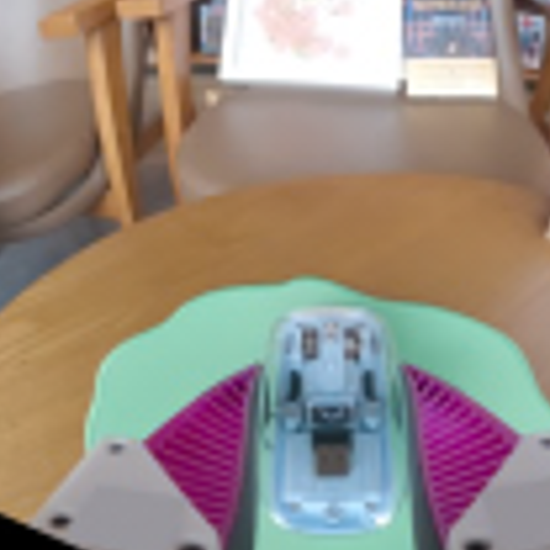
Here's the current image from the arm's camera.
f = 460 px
I want to know how far pixel (71, 452) is from the camera. Answer: Measured from the camera, pixel (71, 452) is 0.222 m away.
What's the camera's distance to pixel (272, 129)? Answer: Pixel (272, 129) is at a depth of 0.608 m.
Depth to pixel (542, 272), please. Answer: The scene depth at pixel (542, 272) is 0.277 m.
What's the depth of pixel (420, 76) in this frame? Answer: The scene depth at pixel (420, 76) is 0.660 m.
How far does pixel (267, 71) lie from the point of view of this shot? Answer: The distance between the camera and pixel (267, 71) comes out to 0.711 m.
How far does pixel (372, 7) lie from the point of view of this shot? Answer: From where the picture was taken, pixel (372, 7) is about 0.656 m away.
